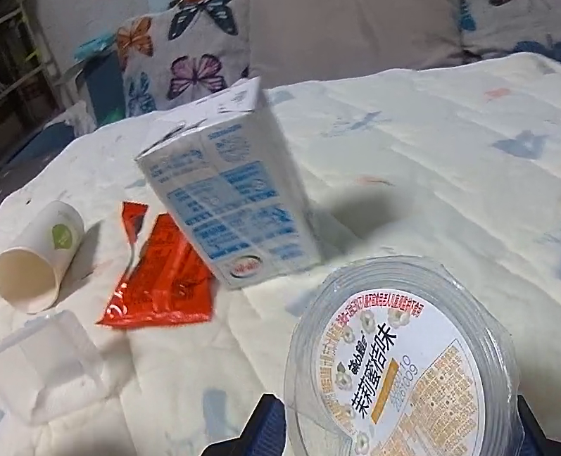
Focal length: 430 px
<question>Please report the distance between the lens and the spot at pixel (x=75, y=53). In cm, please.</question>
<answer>159.7 centimeters</answer>
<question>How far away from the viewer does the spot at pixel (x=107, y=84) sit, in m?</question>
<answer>1.567 meters</answer>
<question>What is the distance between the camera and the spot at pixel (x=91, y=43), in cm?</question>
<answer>156.8 centimeters</answer>
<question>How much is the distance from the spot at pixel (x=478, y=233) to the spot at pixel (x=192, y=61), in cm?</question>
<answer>115.2 centimeters</answer>
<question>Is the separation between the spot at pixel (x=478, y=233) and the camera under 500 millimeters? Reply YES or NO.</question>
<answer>YES</answer>
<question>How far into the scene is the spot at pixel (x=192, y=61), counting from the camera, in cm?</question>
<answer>119.5 centimeters</answer>
